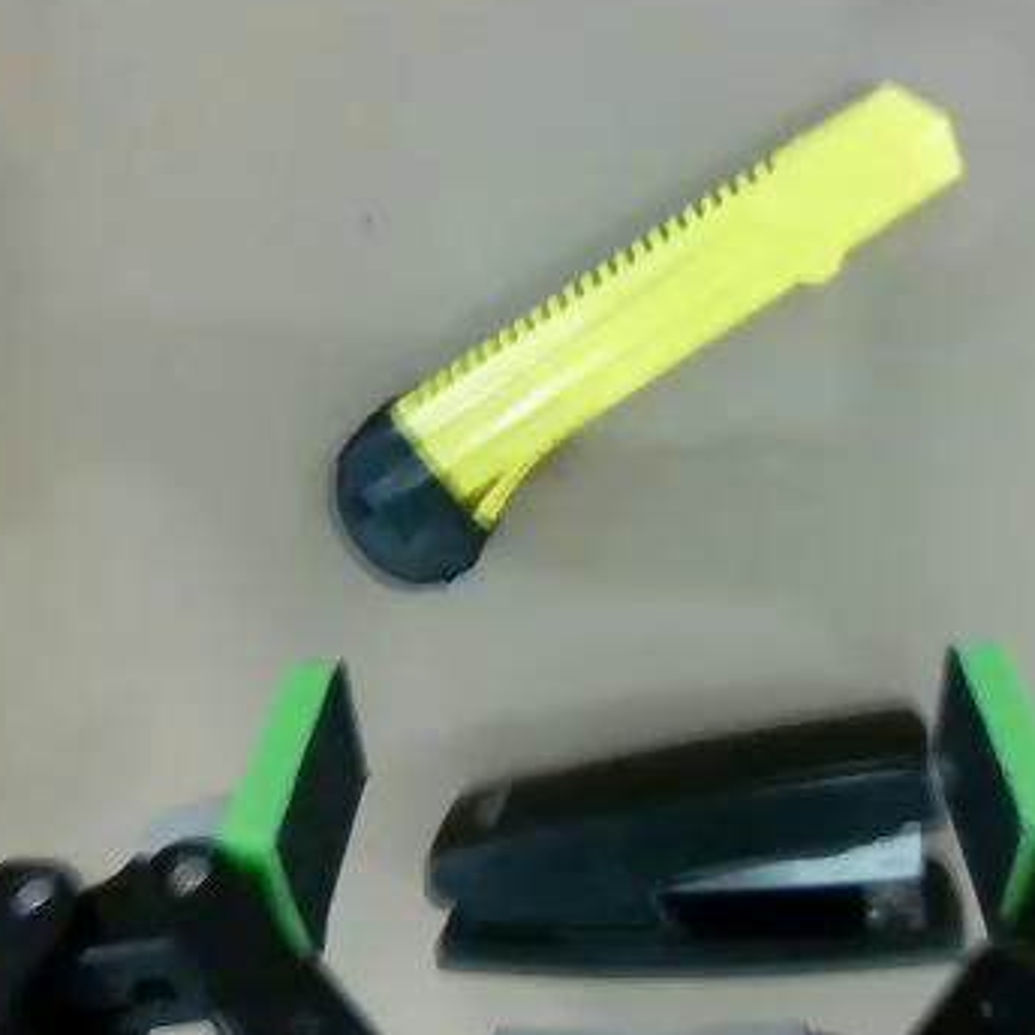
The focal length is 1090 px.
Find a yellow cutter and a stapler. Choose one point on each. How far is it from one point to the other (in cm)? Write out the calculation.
Yellow cutter: pixel (434, 464), depth ≈ 21.4 cm
Stapler: pixel (756, 852), depth ≈ 21.2 cm
Difference across the image ≈ 10.5 cm
Depth difference = 21.4 - 21.2 = 0.2 cm
Straight-line distance = √(difference across the image² + depth difference²) = √(10.5² + 0.2²) = 10.5 cm
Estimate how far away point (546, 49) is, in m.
0.209
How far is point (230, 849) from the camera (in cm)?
9.9
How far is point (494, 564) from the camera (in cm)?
23.2
